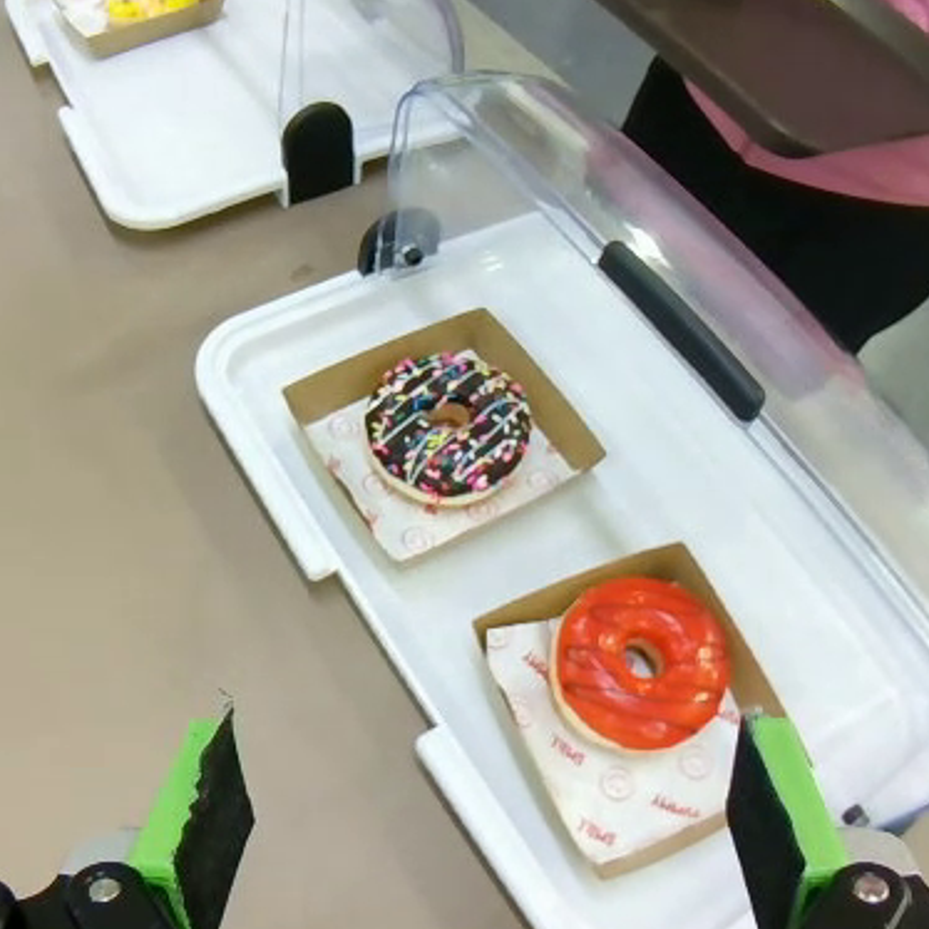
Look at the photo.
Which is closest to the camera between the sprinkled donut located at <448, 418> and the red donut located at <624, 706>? The red donut.
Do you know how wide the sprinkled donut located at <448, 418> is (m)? About 0.091 m.
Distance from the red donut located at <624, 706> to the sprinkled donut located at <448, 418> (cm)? About 18.5 cm.
